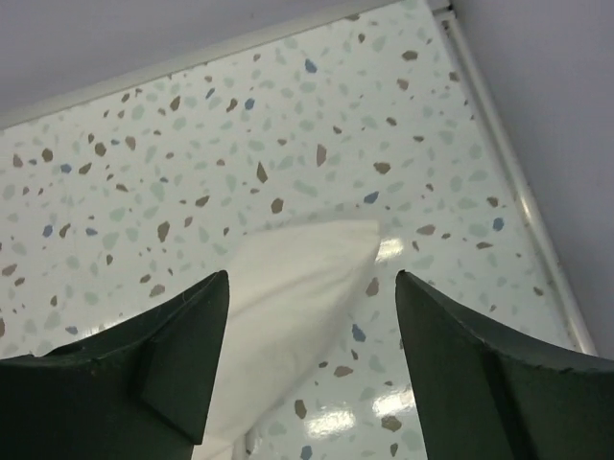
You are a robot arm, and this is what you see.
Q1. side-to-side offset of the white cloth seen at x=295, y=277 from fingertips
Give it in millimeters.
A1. Should be 21 mm to the left.

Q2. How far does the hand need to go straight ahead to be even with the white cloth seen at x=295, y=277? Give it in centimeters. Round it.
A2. Something like 15 cm.

